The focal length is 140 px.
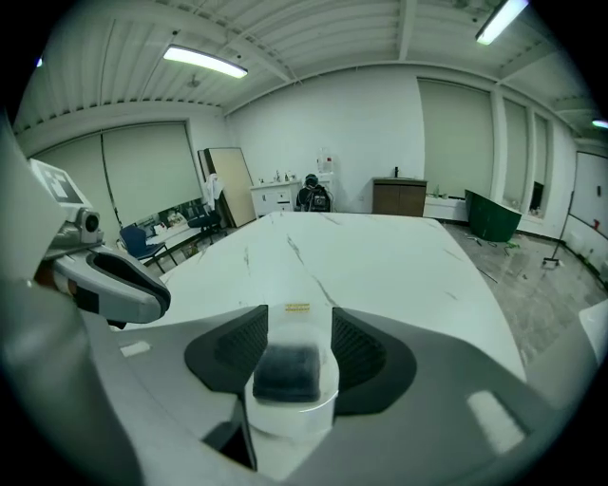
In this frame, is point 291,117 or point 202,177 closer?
point 291,117

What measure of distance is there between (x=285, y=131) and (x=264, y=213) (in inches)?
71.24

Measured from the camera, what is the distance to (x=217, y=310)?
0.660 feet

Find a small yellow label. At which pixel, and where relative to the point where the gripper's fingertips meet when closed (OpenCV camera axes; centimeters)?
[297, 308], offset (0.0, 4.7, 9.0)

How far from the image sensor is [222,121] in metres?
2.765

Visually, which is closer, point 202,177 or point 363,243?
point 363,243

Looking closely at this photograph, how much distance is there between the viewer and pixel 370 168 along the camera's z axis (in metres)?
2.236

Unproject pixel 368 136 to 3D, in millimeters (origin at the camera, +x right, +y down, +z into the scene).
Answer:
(1110, -1753, 2007)

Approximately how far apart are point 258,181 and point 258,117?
4.974 feet

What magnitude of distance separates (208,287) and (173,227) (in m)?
3.374

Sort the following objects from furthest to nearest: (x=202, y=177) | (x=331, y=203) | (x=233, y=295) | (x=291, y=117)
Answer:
(x=202, y=177), (x=291, y=117), (x=331, y=203), (x=233, y=295)

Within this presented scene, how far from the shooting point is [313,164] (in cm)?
262.5

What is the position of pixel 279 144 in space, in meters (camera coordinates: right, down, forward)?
(-0.484, -2.003, 2.700)

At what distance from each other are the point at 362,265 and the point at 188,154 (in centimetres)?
411.3

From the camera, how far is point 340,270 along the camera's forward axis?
0.262m

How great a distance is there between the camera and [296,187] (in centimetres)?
287.0

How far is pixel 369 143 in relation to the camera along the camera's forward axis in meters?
2.058

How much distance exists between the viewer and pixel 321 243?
36.1 centimetres
